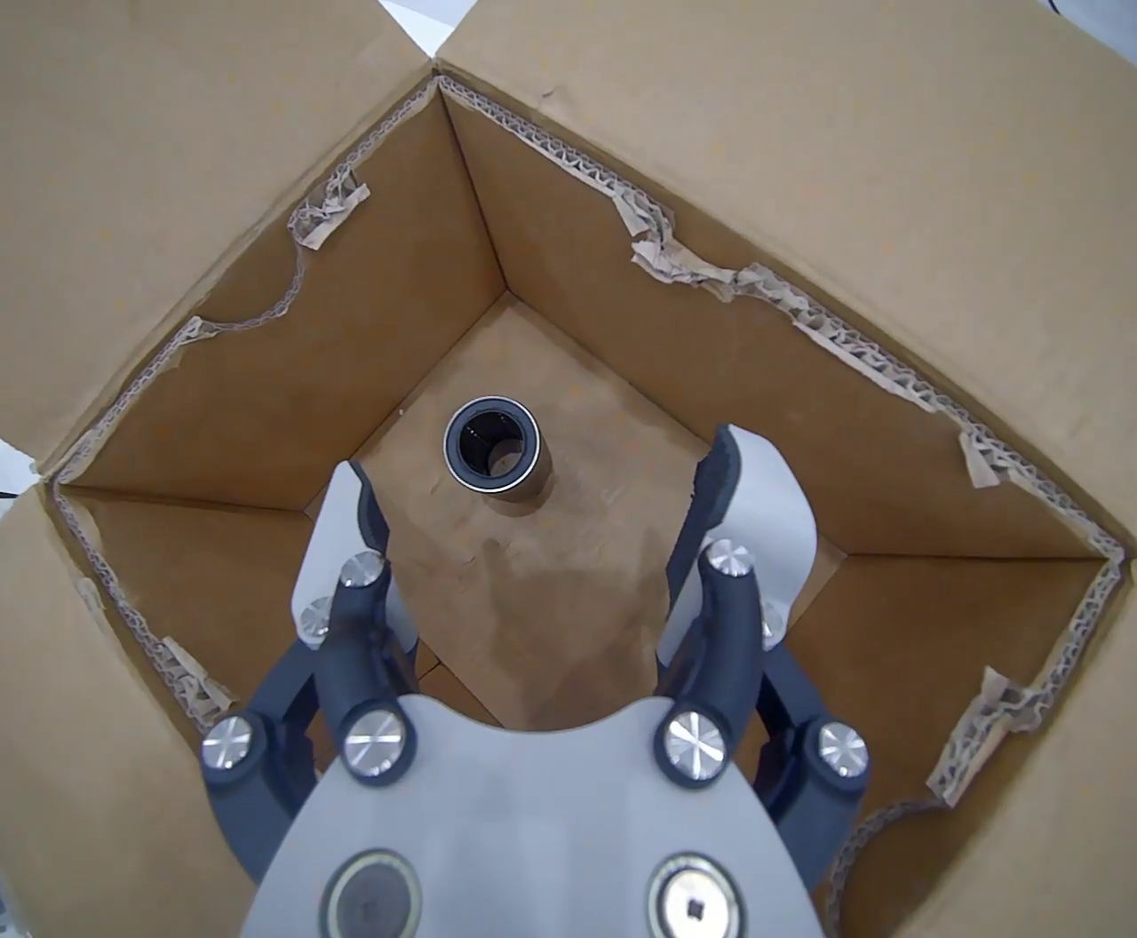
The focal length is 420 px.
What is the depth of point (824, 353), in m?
0.13
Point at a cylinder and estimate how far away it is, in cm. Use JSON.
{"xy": [495, 450], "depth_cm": 27.0}
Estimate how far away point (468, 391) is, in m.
0.30
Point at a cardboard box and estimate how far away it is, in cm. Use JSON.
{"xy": [854, 235], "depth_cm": 12.3}
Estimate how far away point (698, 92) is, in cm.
13.6
